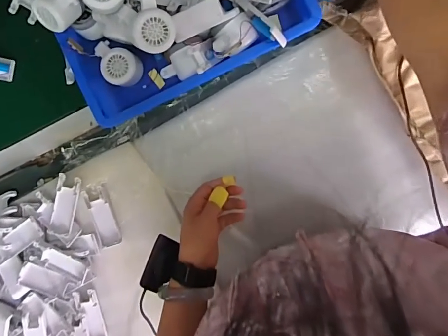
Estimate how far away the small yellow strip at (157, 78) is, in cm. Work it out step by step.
Endpoints: (149, 70), (162, 88)
True span: about 3.6 cm
Span in the image = sqrt((162 - 149)^2 + (88 - 70)^2) = 22 px
Focal length: about 350 px
Distance from the camera = focal length * true span / span in the image = 350 * 3.6 / 22 = 57.3 cm
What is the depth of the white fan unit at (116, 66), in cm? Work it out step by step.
Endpoints: (99, 64), (142, 64)
True span: about 6.9 cm
Span in the image = 142 - 99 = 43 px
Distance from the camera = focal length * true span / span in the image = 350 * 6.9 / 43 = 56.2 cm
